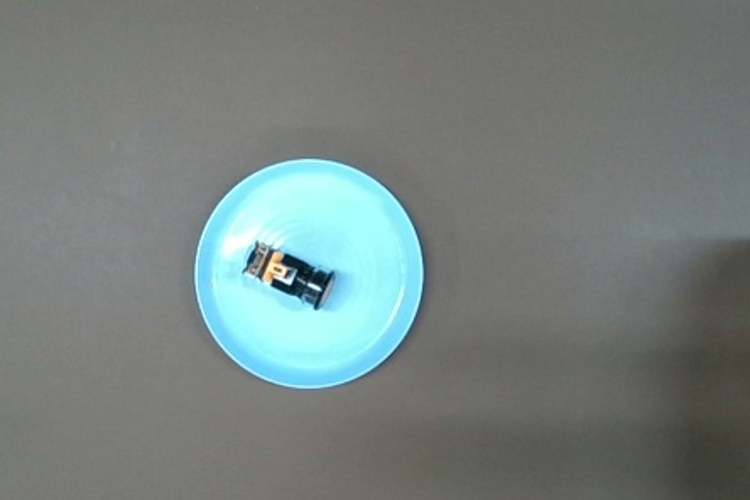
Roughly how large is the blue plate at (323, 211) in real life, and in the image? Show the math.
Actual span ≈ 18.6 cm
Opposite edges: (228, 193), (390, 354)
Span in pixels = √((390 - 228)² + (354 - 193)²) = 228 px
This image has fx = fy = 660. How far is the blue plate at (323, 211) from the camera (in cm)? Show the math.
Distance = focal length · actual span / span in pixels = 660 · 18.6 / 228 = 53.8 cm
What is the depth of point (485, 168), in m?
0.54
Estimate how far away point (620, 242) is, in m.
0.54
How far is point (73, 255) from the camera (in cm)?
56.0
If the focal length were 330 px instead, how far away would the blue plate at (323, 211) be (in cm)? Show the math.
Distance = focal length · actual span / span in pixels = 330 · 18.6 / 228 = 26.9 cm
